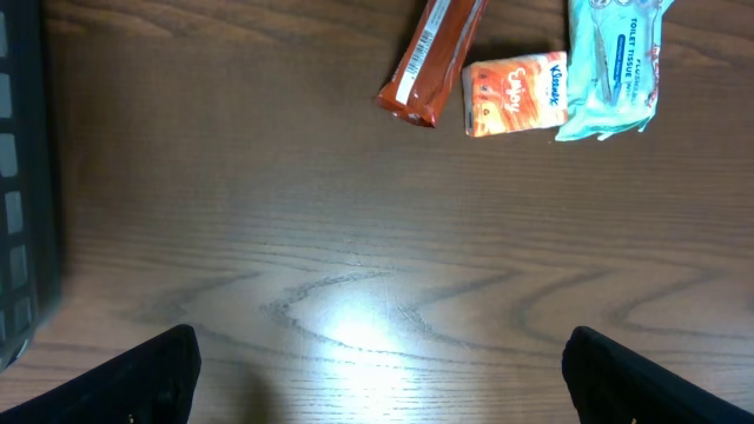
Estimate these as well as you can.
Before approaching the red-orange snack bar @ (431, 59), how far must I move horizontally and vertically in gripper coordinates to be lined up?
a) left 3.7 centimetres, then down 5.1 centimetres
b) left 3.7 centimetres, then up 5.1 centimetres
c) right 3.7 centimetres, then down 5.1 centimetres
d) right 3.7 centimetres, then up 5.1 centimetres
d) right 3.7 centimetres, then up 5.1 centimetres
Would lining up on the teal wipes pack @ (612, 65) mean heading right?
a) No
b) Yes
b) Yes
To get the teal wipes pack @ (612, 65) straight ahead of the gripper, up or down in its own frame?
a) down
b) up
b) up
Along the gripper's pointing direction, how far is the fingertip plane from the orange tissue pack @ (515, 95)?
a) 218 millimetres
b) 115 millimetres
a) 218 millimetres
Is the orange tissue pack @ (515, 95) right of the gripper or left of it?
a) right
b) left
a) right
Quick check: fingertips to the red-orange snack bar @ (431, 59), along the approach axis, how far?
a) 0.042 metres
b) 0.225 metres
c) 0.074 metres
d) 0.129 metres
b) 0.225 metres
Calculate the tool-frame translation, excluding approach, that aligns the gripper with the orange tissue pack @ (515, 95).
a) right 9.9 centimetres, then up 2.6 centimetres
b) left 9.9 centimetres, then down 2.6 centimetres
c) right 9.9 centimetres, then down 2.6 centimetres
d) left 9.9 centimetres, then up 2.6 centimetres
a) right 9.9 centimetres, then up 2.6 centimetres
